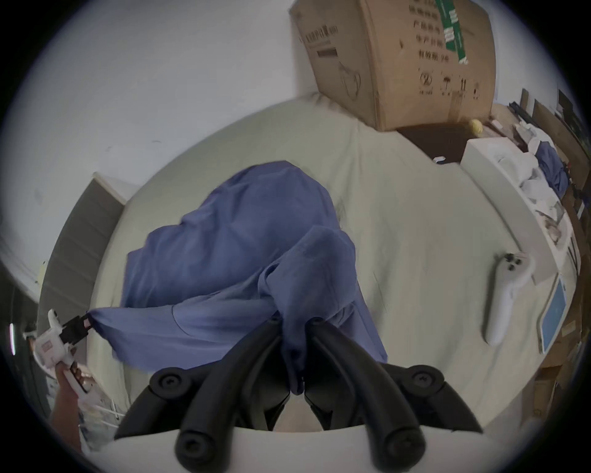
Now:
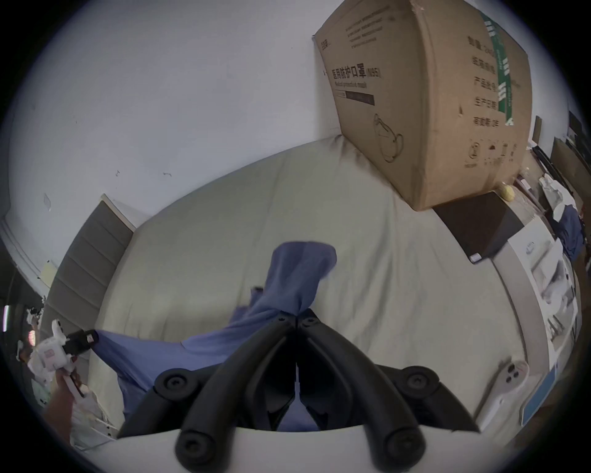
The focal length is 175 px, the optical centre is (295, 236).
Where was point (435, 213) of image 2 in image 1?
[398, 133]
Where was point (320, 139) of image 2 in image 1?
[299, 96]
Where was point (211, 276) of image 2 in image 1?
[195, 202]
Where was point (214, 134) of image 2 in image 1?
[199, 99]
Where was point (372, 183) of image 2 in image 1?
[340, 118]
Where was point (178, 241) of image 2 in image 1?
[168, 191]
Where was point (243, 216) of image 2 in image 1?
[226, 156]
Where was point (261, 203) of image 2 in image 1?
[242, 144]
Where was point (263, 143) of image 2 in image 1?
[245, 103]
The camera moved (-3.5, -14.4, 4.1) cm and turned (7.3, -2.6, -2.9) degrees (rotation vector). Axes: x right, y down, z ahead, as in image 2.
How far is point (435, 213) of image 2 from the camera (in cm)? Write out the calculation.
Match in image 1: (398, 133)
Lens distortion: too large to triangulate
Estimated depth ~ 30.7 cm
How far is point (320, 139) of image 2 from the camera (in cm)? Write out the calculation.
Match in image 1: (299, 96)
Lens distortion: too large to triangulate
Estimated depth ~ 73.6 cm
